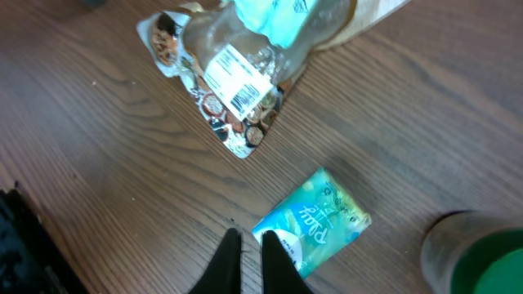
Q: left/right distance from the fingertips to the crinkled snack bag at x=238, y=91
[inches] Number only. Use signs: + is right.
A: -0.7
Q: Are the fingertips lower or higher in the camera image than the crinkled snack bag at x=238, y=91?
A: Lower
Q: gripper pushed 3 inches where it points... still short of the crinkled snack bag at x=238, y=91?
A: Yes
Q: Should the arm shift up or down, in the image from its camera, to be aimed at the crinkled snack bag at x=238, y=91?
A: up
